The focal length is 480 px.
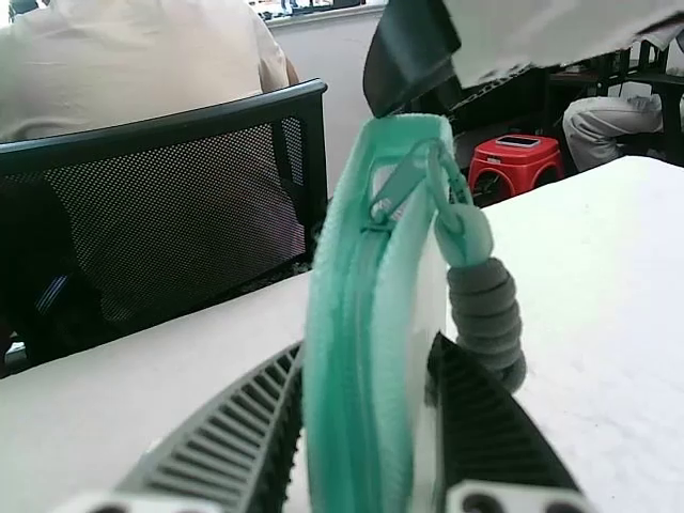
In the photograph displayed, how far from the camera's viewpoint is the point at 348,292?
0.320 ft

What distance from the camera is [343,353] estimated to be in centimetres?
9.5

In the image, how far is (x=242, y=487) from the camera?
0.269 ft

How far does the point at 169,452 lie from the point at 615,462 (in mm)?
324

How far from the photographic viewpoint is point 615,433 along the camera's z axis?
330 millimetres

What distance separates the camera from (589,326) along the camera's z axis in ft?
1.394

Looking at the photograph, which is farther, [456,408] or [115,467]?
[115,467]

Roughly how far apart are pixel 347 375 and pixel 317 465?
20 millimetres

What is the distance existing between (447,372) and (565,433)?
0.284m

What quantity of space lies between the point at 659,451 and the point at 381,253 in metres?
0.321

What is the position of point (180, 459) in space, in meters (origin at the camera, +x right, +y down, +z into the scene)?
(-0.027, 0.036, 0.086)

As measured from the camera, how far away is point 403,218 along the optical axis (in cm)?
10.4

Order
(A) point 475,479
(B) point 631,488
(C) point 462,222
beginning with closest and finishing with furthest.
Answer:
1. (A) point 475,479
2. (C) point 462,222
3. (B) point 631,488

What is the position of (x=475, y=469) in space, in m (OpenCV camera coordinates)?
(0.023, 0.036, 0.080)

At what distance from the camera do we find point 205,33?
0.714 meters

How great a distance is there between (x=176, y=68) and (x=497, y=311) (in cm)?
68.5

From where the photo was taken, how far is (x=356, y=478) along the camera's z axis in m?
0.097

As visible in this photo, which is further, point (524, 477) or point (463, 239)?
point (463, 239)

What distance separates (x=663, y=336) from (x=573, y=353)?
79 mm

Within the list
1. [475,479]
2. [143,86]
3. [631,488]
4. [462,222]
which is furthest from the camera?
[143,86]

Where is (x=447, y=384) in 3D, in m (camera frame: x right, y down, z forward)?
(0.024, 0.028, 0.103)

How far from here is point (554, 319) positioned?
1.442 ft

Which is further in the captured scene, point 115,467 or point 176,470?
point 115,467
